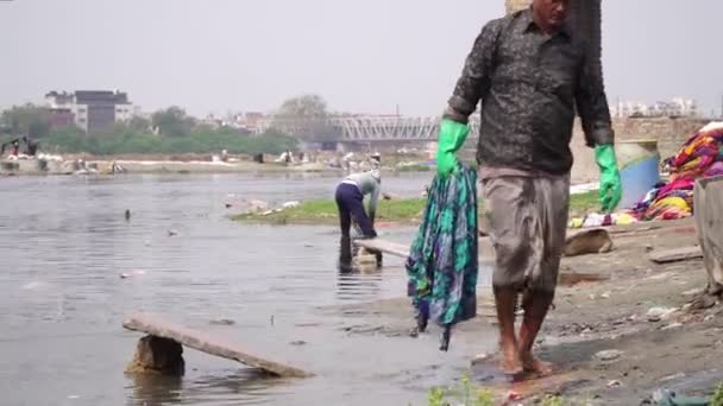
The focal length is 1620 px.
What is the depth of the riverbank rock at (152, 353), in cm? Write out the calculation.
Edge pixels: (127, 367), (185, 367)
Physical size ≈ 32.5 cm
Apparent size = 185 − 127 = 58 px
Distance from the camera = focal length × physical size ÷ apparent size = 1620 × 32.5 ÷ 58 = 907.8 cm
